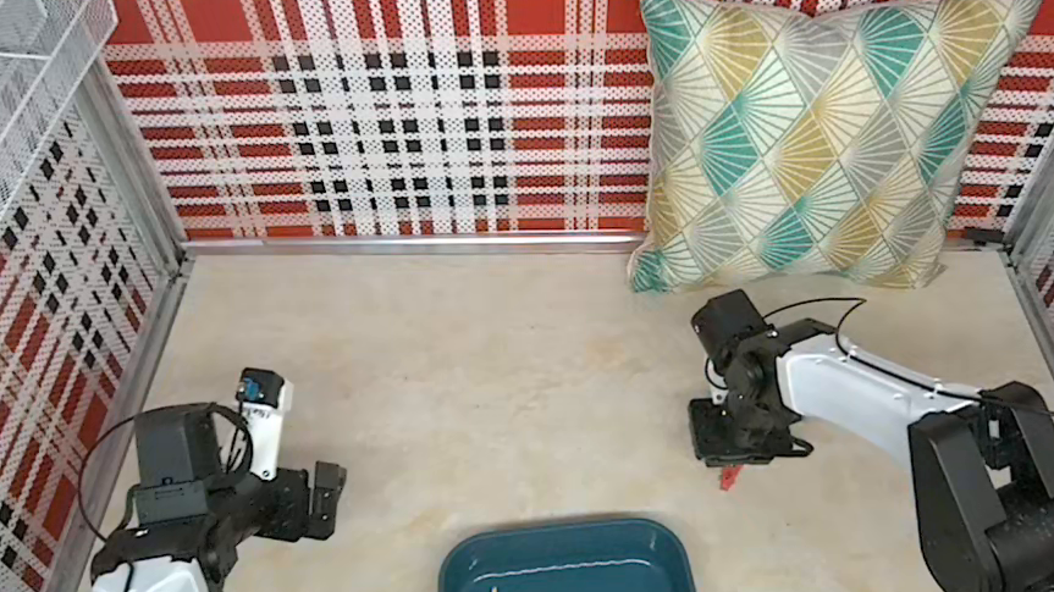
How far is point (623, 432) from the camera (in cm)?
105.8
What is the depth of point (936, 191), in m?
1.046
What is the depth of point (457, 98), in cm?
111.9
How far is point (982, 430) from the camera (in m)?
0.605
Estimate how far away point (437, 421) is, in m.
1.059
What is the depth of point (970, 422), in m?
0.600
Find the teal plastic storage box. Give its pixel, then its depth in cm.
(638, 570), 93.3 cm
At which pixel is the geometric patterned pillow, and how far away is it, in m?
(827, 144), 0.956 m
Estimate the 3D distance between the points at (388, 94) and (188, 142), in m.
0.278
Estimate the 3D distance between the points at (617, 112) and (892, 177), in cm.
34.7
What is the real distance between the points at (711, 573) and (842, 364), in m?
0.334
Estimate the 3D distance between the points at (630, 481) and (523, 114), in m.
0.481
